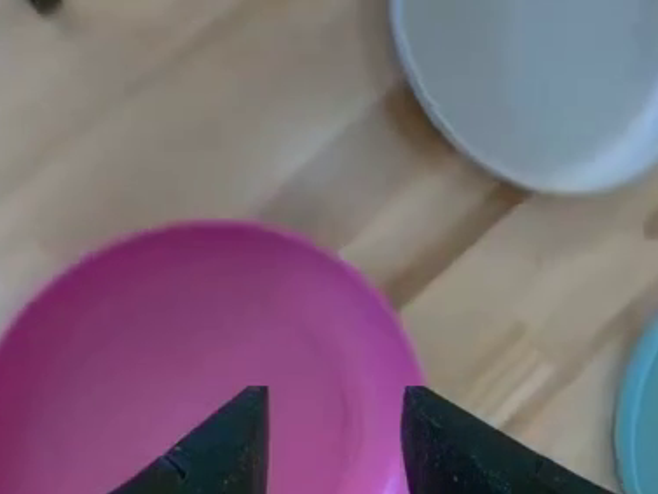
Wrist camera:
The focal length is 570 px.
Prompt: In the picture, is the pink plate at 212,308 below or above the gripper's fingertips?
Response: In the picture, the pink plate at 212,308 is above the gripper's fingertips.

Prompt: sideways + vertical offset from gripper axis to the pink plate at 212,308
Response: It's 0.046 metres to the left and 0.027 metres down.

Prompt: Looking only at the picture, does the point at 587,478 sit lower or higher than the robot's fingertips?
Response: The point at 587,478 is lower in the picture.

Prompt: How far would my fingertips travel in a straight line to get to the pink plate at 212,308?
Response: Distance is 0.149 metres.

